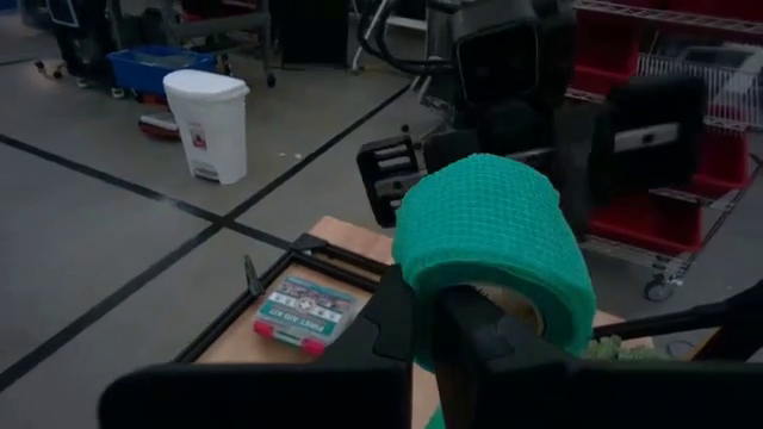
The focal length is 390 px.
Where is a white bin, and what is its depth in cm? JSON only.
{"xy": [205, 94], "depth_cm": 204.8}
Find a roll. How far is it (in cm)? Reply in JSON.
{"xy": [483, 234], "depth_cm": 9.3}
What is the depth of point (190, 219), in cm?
208.8
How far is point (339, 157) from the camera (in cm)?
287.6
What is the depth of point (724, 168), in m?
1.624
